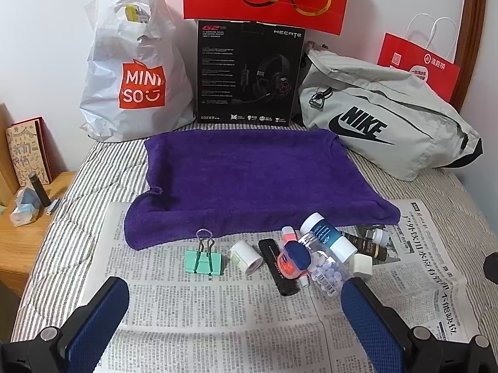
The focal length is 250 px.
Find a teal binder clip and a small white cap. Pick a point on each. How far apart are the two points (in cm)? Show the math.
Teal binder clip: at (197, 262), depth ≈ 28.8 cm
Small white cap: at (316, 217), depth ≈ 31.8 cm
Gap in the image plane ≈ 15.8 cm
Depth gap = 31.8 − 28.8 = 3.0 cm
Total distance = √(gap in the image plane² + depth gap²) = √(15.8² + 3.0²) = 16.1 cm
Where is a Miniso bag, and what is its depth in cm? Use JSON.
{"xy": [137, 91], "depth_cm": 39.4}
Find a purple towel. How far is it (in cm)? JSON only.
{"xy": [226, 182], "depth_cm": 40.3}
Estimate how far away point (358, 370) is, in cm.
20.4
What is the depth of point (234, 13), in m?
0.373
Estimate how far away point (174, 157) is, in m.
0.430
